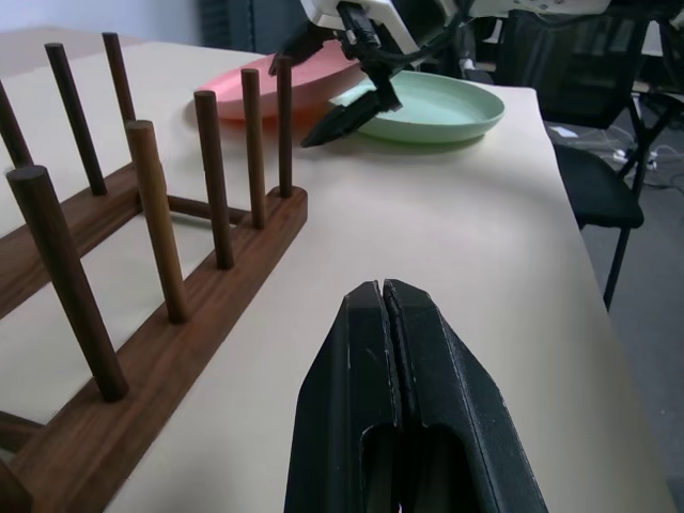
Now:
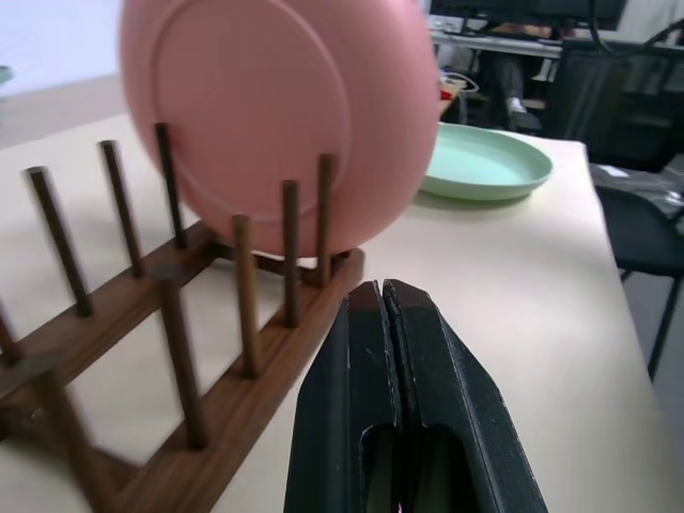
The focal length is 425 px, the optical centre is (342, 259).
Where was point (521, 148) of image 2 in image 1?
[471, 91]
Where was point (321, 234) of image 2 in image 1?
[254, 166]
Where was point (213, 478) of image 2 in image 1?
[131, 429]
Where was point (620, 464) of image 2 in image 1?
[575, 383]
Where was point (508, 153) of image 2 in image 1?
[459, 99]
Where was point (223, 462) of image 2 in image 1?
[144, 411]
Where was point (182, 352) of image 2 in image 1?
[68, 277]
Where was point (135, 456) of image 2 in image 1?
[44, 417]
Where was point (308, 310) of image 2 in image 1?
[245, 251]
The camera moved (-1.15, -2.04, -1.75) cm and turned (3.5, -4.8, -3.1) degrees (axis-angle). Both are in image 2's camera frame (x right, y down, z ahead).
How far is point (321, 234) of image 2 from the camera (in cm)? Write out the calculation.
Same point in image 1: (254, 166)
Lens distortion: small
Corrected for the turn = (254, 166) rotated by (-3.5, 4.8, 3.1) degrees = (296, 190)
Disparity in y = 190 - 234 = -44 px
Pixels from centre = 190 - 259 = -69 px
Depth = (focal length * move down - pixels from centre * move ahead) / disparity = (425 * (-2.04) - (-69) * (-1.75)) / (-44) = (-867 - 120.75) / (-44) = -987.75 / (-44) = 22.4 cm
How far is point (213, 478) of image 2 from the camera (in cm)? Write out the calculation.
Same point in image 1: (131, 429)
Lens distortion: small
Corrected for the turn = (131, 429) rotated by (-3.5, 4.8, 3.1) degrees = (160, 442)
Disparity in x = 160 - 213 = -53 px
Pixels from centre = 160 - 342 = -182 px
Depth = (focal length * move right - pixels from centre * move ahead) / disparity = (425 * (-1.15) - (-182) * (-1.75)) / (-53) = (-488.75 - 318.5) / (-53) = -807.25 / (-53) = 15.2 cm
